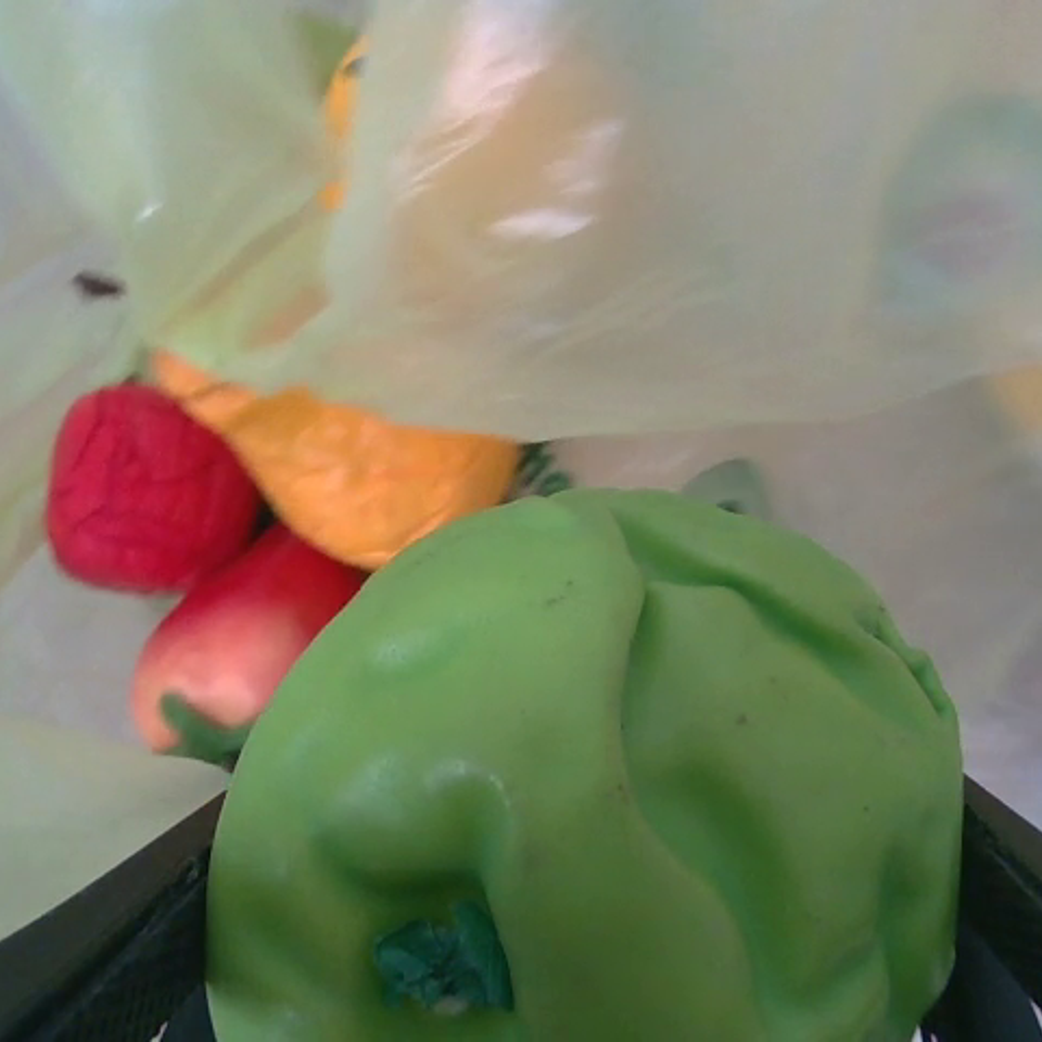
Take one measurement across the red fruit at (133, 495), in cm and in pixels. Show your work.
Actual size ≈ 5.7 cm
Edge pixels: (63, 425), (205, 568)
Apparent size = sqrt((205 - 63)^2 + (568 - 425)^2) = 202 px
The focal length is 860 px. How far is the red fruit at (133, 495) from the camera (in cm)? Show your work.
Distance = focal length * actual size / apparent size = 860 * 5.7 / 202 = 24.3 cm
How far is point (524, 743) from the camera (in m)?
0.07
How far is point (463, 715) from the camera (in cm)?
6.7
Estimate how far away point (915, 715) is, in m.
0.08
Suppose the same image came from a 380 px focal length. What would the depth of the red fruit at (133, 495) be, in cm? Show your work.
Distance = focal length * actual size / apparent size = 380 * 5.7 / 202 = 10.7 cm
